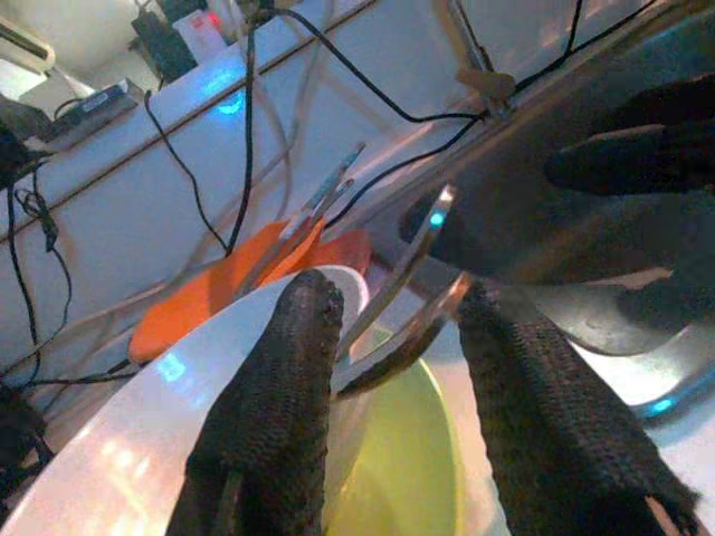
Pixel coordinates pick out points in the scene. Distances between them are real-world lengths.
Q1. What's the length of the vector from the point at (504, 491) to the point at (671, 352)? Reply in plain English.
A1. About 11.6 centimeters.

Q2. Say which is more distant from the camera: the point at (535, 412) or the point at (629, 22). Reply in plain English.
A2. The point at (629, 22).

Q3. distance camera the point at (369, 185)
Reply in plain English.
A3. Approximately 56.8 centimeters.

Q4. Depth of the point at (671, 352) from the viewer? Reply in plain English.
A4. Roughly 15.2 centimeters.

